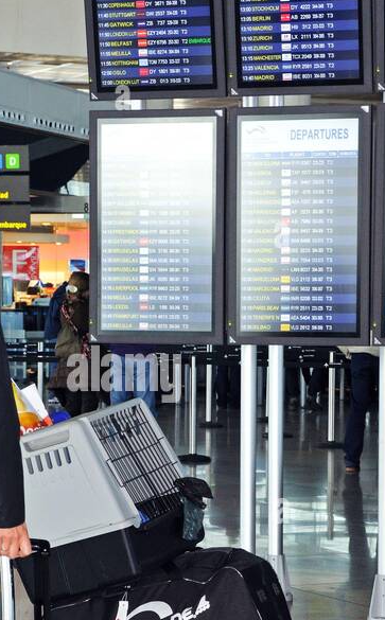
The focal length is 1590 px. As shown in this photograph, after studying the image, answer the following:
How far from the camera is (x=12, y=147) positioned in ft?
85.9

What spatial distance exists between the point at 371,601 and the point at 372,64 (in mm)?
2542

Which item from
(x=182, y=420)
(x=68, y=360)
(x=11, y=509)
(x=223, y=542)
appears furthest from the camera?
(x=182, y=420)

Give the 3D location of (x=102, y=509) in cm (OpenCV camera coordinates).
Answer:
(-27, 61, 481)

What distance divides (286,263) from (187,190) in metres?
0.58

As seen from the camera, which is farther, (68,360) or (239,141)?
(68,360)

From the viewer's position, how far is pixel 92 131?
7.48m

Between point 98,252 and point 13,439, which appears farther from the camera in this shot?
point 98,252

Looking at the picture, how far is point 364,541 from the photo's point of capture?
10109 millimetres

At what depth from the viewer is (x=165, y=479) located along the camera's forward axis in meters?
5.29

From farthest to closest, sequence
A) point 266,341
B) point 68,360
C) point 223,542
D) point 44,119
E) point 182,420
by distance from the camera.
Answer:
1. point 44,119
2. point 182,420
3. point 68,360
4. point 223,542
5. point 266,341

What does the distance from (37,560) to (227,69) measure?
3.95 metres

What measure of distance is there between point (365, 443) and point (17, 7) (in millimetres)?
28442

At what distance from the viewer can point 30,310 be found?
31.9m

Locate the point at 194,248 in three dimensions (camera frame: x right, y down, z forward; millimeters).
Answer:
(9, -286, 7457)

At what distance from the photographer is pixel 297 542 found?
9958 mm

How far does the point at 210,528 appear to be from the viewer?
10.2 meters

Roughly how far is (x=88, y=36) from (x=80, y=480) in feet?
11.4

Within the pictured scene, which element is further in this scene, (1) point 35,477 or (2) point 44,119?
(2) point 44,119

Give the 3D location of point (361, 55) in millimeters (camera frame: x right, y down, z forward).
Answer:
(748, -1129, 7204)

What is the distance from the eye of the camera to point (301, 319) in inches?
288

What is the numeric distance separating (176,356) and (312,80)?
14.9 meters

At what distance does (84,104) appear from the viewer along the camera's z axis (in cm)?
3610
